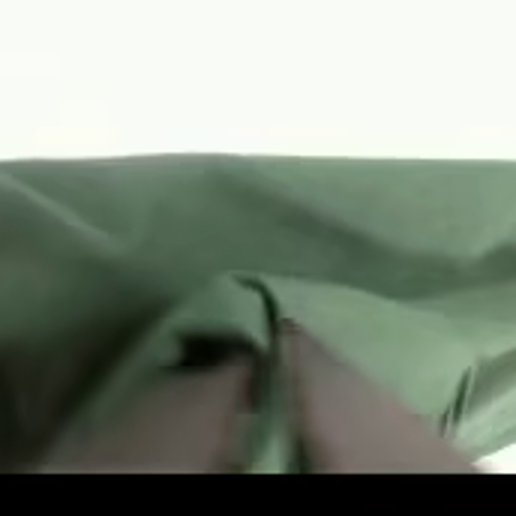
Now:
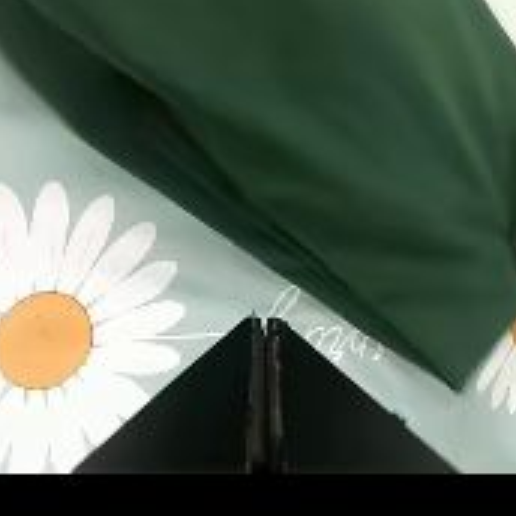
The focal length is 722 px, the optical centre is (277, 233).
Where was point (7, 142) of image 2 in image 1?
out of view
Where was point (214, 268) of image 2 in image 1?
out of view
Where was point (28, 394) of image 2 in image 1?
out of view
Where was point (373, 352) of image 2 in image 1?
out of view
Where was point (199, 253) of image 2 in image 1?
out of view
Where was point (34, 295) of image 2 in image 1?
out of view
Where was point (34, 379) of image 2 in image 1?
out of view
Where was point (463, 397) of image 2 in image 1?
out of view
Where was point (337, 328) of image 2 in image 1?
out of view
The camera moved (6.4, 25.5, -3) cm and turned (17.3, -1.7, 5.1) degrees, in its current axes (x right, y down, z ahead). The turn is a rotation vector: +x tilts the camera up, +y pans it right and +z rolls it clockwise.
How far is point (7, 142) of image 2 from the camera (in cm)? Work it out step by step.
In image 1: out of view, so can't triangulate
Estimated depth ≈ 25.6 cm
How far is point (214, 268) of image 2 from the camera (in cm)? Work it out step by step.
In image 1: out of view, so can't triangulate
Estimated depth ≈ 31.3 cm
